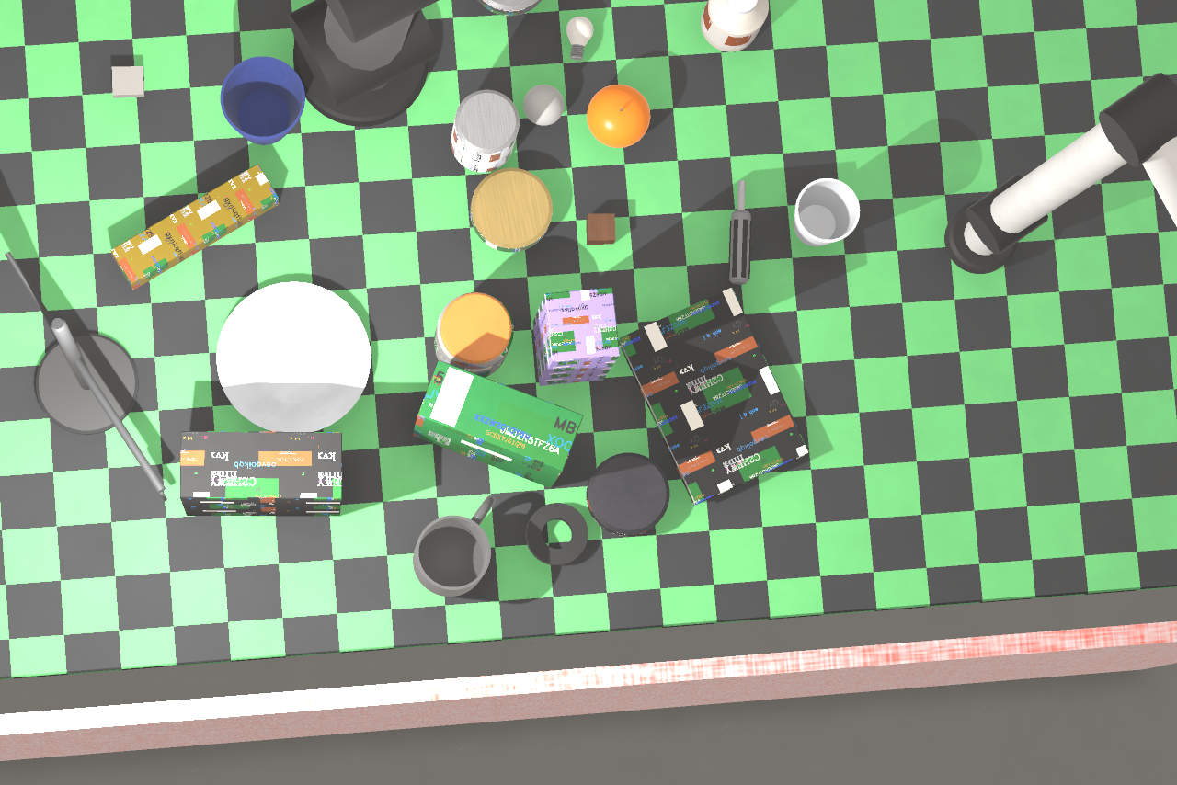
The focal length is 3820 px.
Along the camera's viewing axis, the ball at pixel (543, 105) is 3.98 m out.
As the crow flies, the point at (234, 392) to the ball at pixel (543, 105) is 0.44 m.
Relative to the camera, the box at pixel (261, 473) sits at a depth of 3.74 m.
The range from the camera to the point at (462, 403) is 3.78 m.
